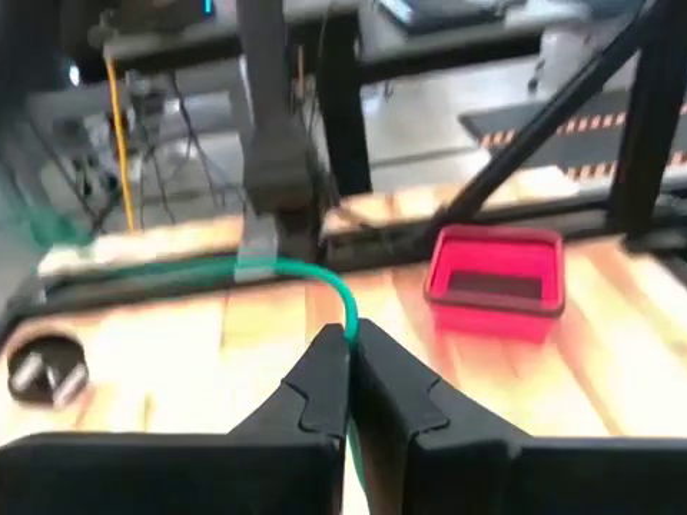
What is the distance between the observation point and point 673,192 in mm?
537

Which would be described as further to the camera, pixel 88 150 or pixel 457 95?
pixel 457 95

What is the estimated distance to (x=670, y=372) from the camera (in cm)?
38.2

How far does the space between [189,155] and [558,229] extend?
7.747 feet

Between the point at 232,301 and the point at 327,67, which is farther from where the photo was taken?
the point at 327,67

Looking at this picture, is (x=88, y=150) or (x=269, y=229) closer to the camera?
(x=269, y=229)

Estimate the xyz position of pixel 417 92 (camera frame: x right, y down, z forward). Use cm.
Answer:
(51.0, -116.4, 332.1)

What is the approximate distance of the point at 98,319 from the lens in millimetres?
530

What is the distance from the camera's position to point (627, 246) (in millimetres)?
512

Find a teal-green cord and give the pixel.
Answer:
(348, 308)

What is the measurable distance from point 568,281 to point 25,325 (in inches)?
24.41

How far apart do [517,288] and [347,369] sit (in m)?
0.42

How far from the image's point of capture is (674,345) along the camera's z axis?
1.324 feet

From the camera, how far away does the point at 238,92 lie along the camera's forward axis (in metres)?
1.91

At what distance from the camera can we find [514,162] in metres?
0.48

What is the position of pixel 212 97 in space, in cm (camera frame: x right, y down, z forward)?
(-56.3, -68.2, 194.7)

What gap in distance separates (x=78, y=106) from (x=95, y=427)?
2.00 m

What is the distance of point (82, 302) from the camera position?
0.54 meters
